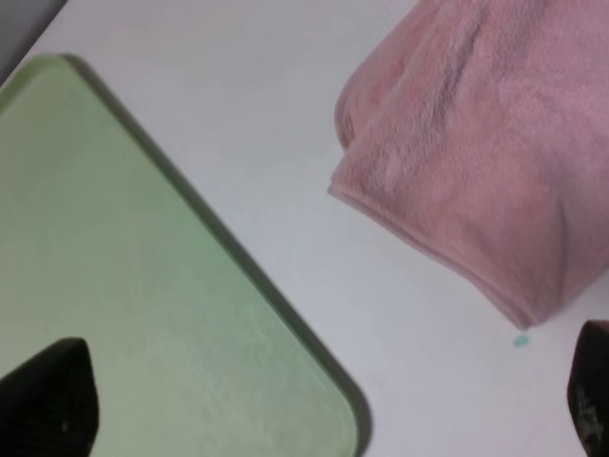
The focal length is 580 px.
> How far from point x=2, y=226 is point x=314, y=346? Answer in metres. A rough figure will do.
It comes to 0.27 metres.
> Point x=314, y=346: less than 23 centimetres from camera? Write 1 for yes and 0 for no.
0
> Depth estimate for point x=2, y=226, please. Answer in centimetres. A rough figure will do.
Point x=2, y=226 sits about 46 centimetres away.
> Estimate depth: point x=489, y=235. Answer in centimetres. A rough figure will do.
Around 31 centimetres.
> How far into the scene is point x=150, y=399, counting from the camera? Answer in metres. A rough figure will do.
0.41 metres.
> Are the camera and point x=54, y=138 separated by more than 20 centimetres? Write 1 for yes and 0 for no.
1
